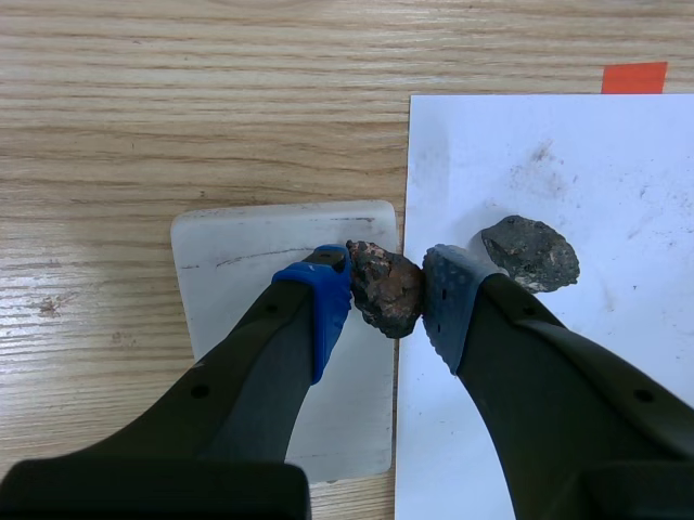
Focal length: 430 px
[request] I want to know how far the brownish mineral seen at <385, 288> is from the camera.
[reply] About 0.128 m
[request] Check: the streak plate seen at <251, 272> nearer than 0.05 m to camera? Yes or no?
[reply] No
[request] If you measured from the camera, would pixel <672, 205> or the stones seen at <530, 252> be closer?
[reply] The stones seen at <530, 252>
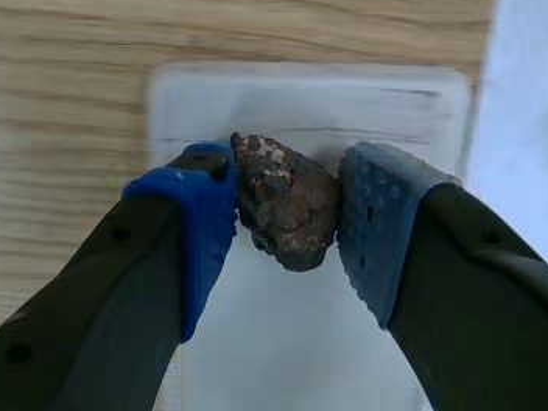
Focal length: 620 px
[request] I want to know how far the white plate seen at <301, 358> is from the camera.
[reply] About 0.144 m
[request] Check: the mineral seen at <284, 207> nearer than 0.06 m to camera? Yes or no?
[reply] No
[request] If you measured from the camera, would pixel <212, 391> or pixel <439, 355> be closer?
[reply] Pixel <439, 355>
